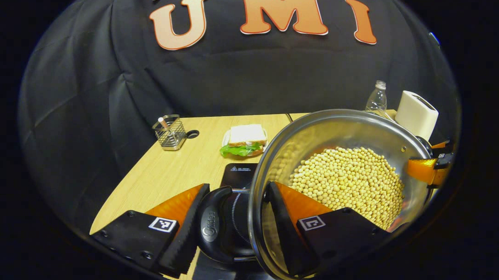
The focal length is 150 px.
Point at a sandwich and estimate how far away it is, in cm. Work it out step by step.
Pixel: (246, 143)
Opposite edges: (228, 141), (266, 139)
Span in the image = sqrt((266 - 228)^2 + (141 - 139)^2) = 38 px
Physical span ≈ 11.1 cm
Depth = focal length * physical span / span in the image = 150 * 11.1 / 38 = 43.8 cm
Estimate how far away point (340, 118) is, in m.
0.18
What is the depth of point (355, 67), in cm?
44.2
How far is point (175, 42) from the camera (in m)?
0.54
